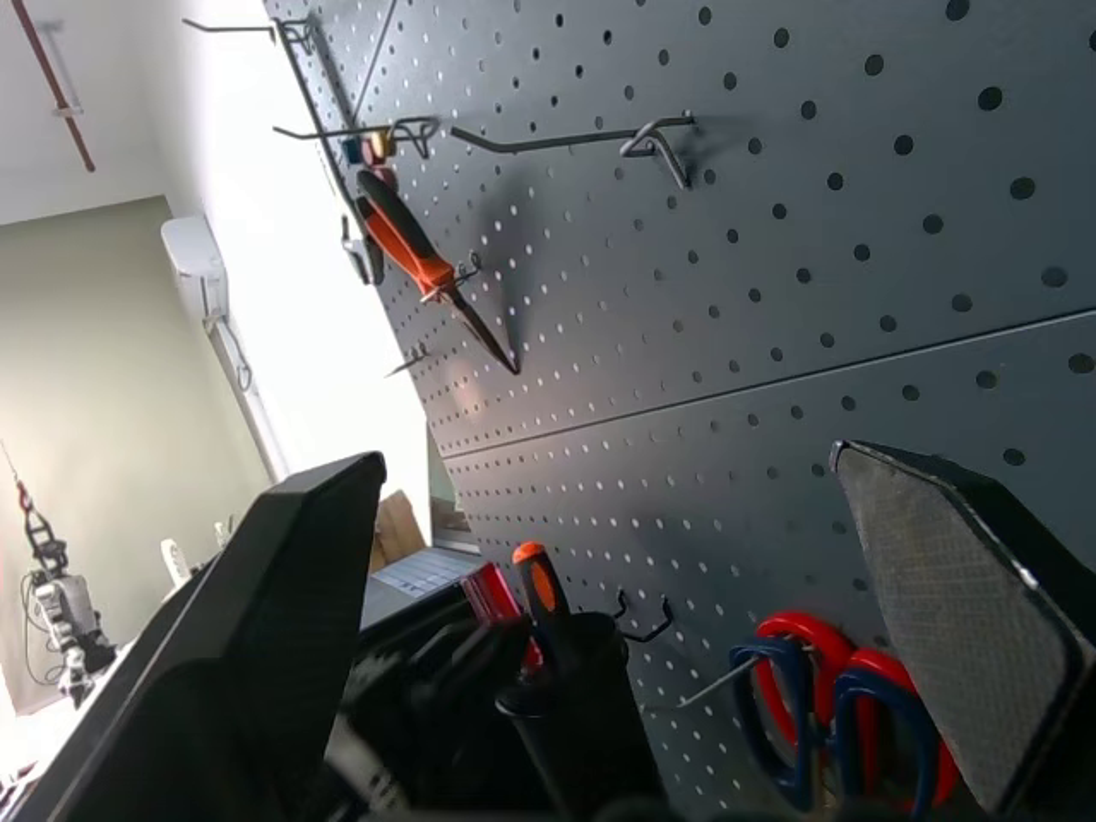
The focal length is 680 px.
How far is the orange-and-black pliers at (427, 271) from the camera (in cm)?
42.9
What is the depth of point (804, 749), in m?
0.291
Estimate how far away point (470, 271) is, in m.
0.461
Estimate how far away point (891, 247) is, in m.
0.203
